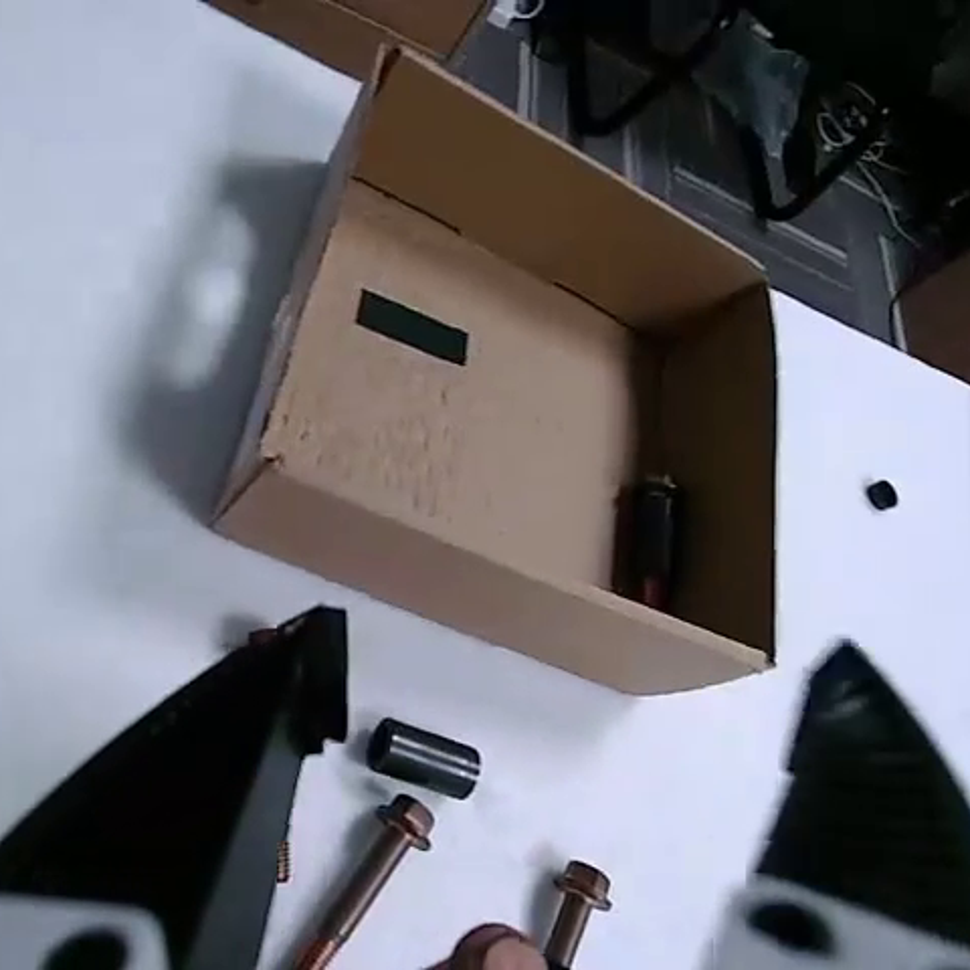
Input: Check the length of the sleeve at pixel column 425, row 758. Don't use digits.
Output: Four centimetres
